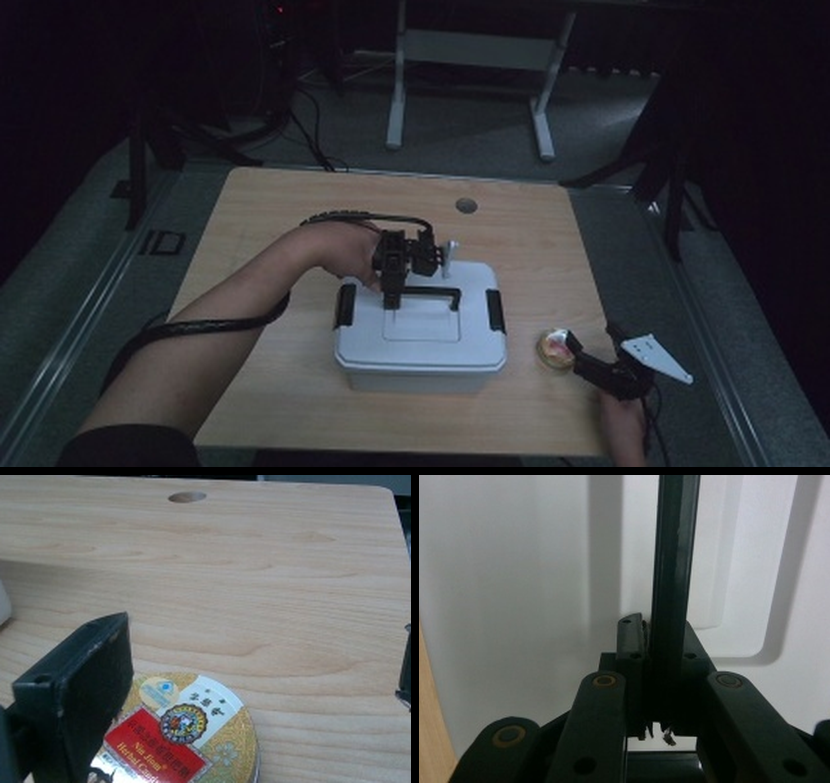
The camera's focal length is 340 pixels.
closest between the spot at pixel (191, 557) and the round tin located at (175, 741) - the round tin located at (175, 741)
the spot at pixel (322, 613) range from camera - 21.5 cm
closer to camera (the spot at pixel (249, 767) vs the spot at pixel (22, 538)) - the spot at pixel (249, 767)
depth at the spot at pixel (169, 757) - 12.2 cm
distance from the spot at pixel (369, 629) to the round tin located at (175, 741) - 13.8 cm
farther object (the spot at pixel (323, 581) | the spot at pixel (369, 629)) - the spot at pixel (323, 581)
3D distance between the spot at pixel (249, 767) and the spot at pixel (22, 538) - 34.8 cm
